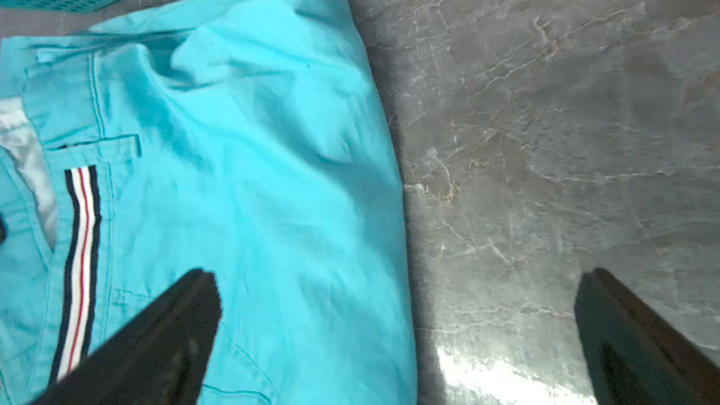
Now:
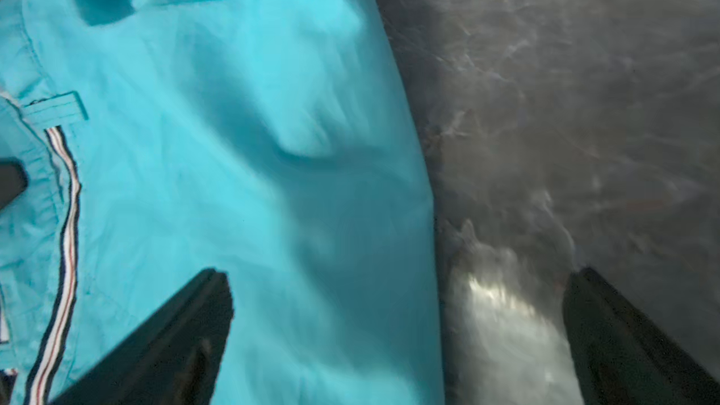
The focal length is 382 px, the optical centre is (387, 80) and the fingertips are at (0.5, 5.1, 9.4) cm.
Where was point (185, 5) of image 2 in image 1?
[256, 76]
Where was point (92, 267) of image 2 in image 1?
[119, 280]
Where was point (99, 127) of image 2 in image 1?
[154, 162]
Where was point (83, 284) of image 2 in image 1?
[106, 299]
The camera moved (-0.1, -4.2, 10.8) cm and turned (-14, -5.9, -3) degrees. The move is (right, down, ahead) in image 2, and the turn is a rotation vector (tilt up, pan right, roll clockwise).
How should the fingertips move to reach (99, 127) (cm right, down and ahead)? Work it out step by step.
Same point in image 1: (154, 162)
Lens distortion: small
With the camera's turn undone = (154, 162) rotated by (14, 5.9, 3) degrees = (207, 55)
Disparity in x = 207 - 99 = 108 px
Pixels from centre = 207 - 387 = -180 px
Depth = (focal length * move right - pixels from centre * move ahead) / disparity = (382 * (-0.1) - (-180) * 10.8) / 108 = (-38.2 - (-1944)) / 108 = 1905.8 / 108 = 17.6 cm
Right of the camera: about -13.3 cm
Down from the camera: about 2.0 cm
From the fingertips = (right, down, depth) - fingertips = (-13.3, 2.0, 17.6) - (0.5, 5.1, 9.4) = (-13.8, -3.1, 8.2) cm
Between the fingers? no
